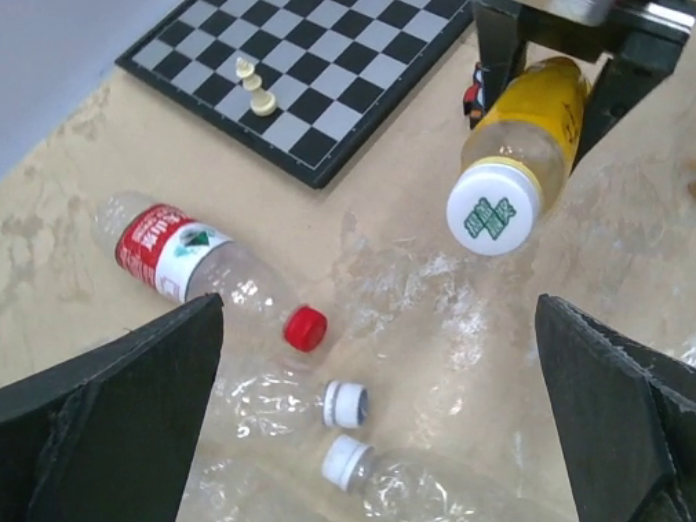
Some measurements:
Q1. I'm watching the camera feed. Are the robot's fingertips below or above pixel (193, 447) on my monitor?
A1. Above

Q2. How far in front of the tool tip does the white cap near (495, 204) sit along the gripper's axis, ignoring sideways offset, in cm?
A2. 4.0 cm

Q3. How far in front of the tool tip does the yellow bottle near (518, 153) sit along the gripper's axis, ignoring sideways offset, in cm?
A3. 6.7 cm

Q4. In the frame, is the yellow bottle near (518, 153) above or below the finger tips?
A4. Above

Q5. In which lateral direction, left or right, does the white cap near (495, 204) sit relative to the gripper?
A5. Right

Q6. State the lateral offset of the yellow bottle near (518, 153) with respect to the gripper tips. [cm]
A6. Right by 4.9 cm

